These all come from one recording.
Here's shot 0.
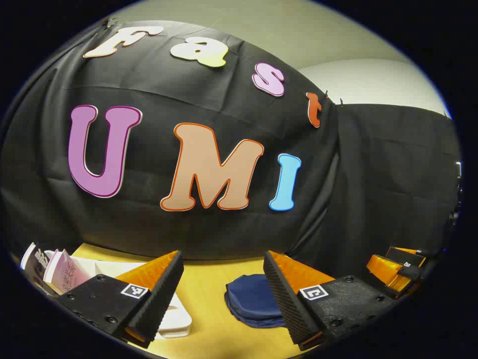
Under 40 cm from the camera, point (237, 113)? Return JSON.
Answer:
{"answer": false}
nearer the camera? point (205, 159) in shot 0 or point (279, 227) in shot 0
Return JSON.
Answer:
{"answer": "point (205, 159) in shot 0"}
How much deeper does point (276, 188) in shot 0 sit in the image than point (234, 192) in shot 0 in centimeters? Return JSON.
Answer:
{"answer_cm": 9}
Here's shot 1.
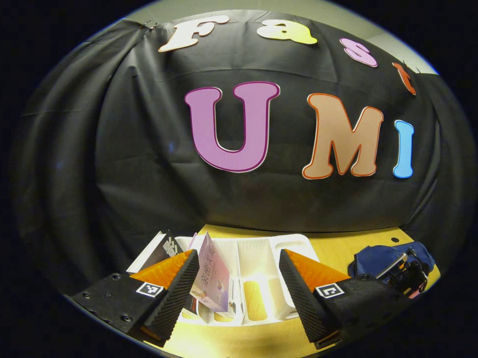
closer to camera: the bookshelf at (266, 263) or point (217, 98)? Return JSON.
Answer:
{"answer": "bookshelf at (266, 263)"}
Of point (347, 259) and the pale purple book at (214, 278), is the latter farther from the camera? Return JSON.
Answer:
{"answer": false}
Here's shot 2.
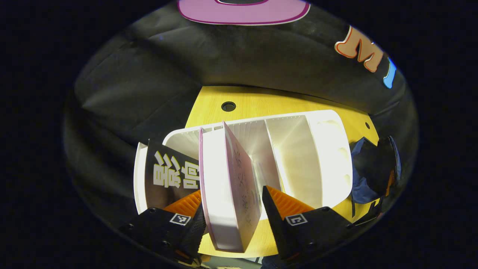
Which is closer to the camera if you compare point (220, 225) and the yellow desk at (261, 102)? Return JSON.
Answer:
{"answer": "point (220, 225)"}
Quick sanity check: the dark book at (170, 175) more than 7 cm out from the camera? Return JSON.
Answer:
{"answer": true}
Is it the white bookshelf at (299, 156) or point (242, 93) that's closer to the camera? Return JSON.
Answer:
{"answer": "white bookshelf at (299, 156)"}
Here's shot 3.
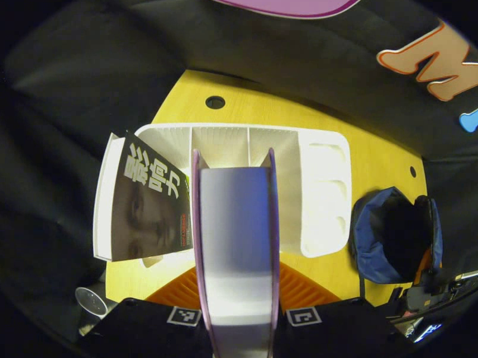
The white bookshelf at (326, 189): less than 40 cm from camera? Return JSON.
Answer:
{"answer": true}
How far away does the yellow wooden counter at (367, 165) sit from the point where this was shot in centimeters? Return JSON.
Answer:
{"answer_cm": 51}
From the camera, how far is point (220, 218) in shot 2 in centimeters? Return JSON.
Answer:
{"answer_cm": 8}
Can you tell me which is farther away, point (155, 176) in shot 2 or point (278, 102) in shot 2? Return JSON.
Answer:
{"answer": "point (278, 102) in shot 2"}
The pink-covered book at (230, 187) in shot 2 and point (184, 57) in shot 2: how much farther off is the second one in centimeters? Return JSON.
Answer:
{"answer_cm": 21}
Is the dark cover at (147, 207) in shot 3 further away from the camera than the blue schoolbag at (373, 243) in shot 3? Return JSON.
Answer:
{"answer": false}
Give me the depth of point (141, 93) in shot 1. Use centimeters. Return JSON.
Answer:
{"answer_cm": 48}
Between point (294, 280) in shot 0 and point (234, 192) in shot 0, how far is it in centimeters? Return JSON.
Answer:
{"answer_cm": 49}
